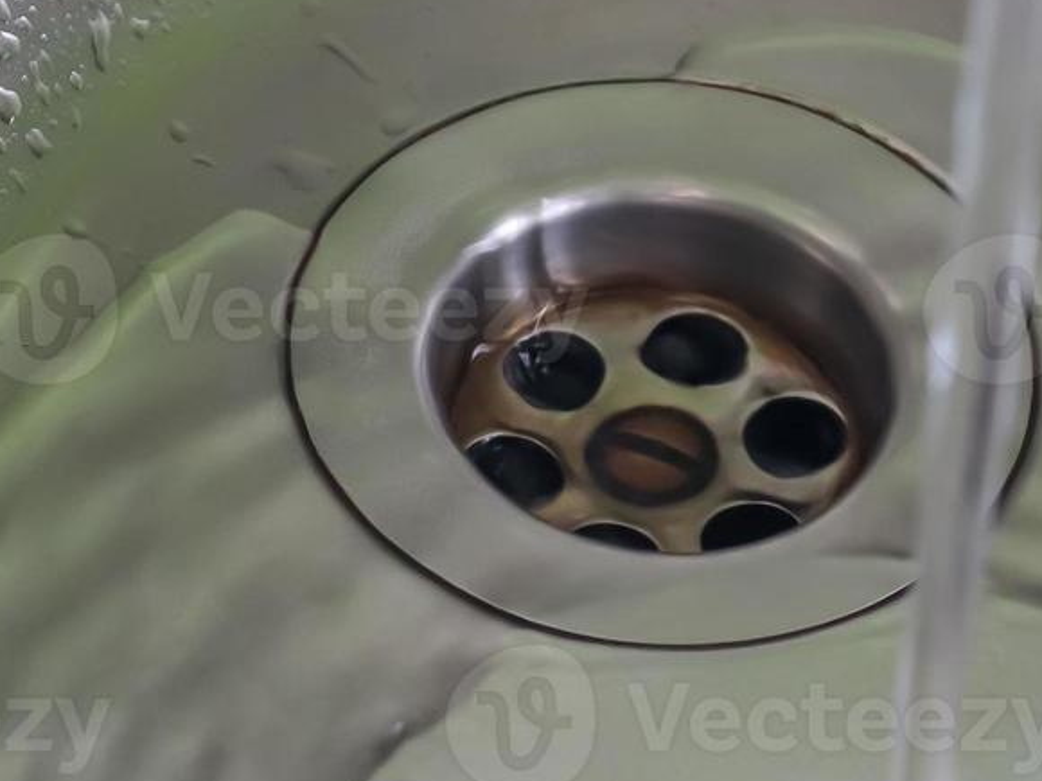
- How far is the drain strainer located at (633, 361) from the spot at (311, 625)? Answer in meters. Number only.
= 0.04
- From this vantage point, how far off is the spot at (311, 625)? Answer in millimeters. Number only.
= 345
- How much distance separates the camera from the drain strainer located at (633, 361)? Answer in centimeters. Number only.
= 37
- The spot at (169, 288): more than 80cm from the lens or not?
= no
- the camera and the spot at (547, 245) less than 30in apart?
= yes
